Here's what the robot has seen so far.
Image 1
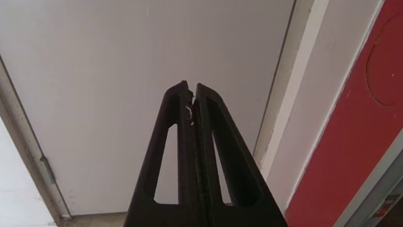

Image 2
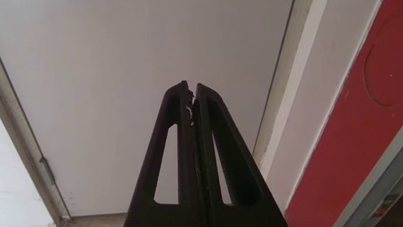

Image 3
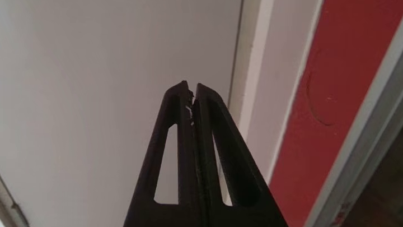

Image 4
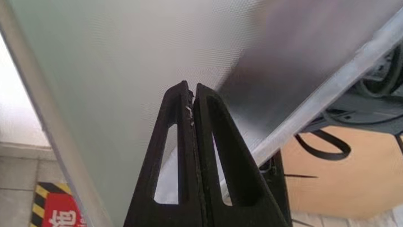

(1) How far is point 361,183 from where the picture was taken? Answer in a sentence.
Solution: From the lens, point 361,183 is about 1.579 metres away.
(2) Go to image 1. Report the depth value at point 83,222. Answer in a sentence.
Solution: The depth of point 83,222 is 1.076 metres.
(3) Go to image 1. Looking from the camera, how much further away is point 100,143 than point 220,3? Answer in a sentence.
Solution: Depth-wise, point 100,143 exceeds point 220,3 by 0.233 metres.
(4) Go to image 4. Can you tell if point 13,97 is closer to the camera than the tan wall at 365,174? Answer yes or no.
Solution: yes
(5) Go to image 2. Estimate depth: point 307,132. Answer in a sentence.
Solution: From the lens, point 307,132 is about 0.799 metres away.
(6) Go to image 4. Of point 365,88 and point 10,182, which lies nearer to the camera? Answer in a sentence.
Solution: Between point 10,182 and point 365,88, the nearer to the camera turns out to be point 365,88.
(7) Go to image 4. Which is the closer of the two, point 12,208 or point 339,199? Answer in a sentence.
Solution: Measured from the camera, the closer of point 12,208 and point 339,199 is point 12,208.
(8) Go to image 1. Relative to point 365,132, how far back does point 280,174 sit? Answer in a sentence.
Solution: Depth-wise, point 280,174 exceeds point 365,132 by 0.257 metres.
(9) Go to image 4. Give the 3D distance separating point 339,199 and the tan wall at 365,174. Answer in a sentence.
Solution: The tan wall at 365,174 lies at a distance from point 339,199 of about 0.289 metres.
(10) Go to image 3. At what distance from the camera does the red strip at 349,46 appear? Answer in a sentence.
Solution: The range from the camera to the red strip at 349,46 is 0.566 metres.
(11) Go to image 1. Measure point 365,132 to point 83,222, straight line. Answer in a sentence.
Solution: The straight-line distance between point 365,132 and point 83,222 is 0.820 metres.
